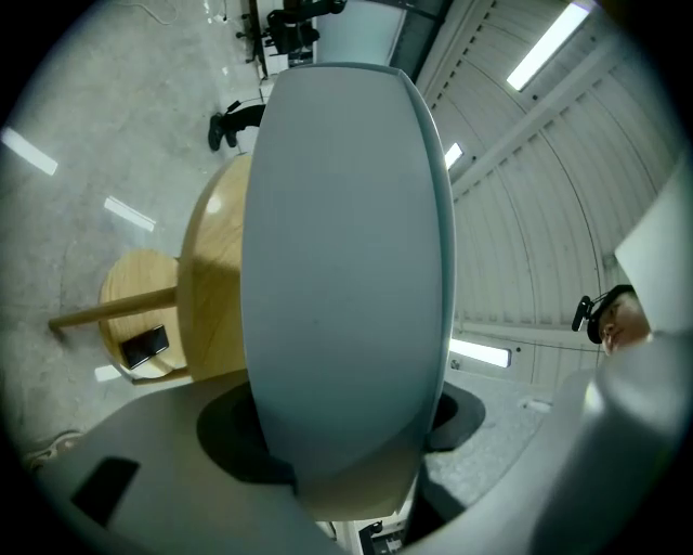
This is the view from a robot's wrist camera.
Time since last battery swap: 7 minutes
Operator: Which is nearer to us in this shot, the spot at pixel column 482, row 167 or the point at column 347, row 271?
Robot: the point at column 347, row 271
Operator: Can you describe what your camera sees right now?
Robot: A big, smooth grey-blue object fills the middle of my view, between the dark fingers of a gripper. Behind it are round wooden tabletops, one with a dark flat device on it, on a pale concrete floor. There's a person wearing head-mounted gear at the right, and long lights on a white ceiling.
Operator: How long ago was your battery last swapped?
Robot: It was last swapped 7 minutes ago.
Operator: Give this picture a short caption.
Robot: Gripper around a grey-blue object in a workshop
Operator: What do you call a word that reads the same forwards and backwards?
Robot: It's called a palindrome.
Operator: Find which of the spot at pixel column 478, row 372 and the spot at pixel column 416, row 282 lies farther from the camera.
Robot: the spot at pixel column 478, row 372
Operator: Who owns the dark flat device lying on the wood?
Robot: Can't tell who owns it.
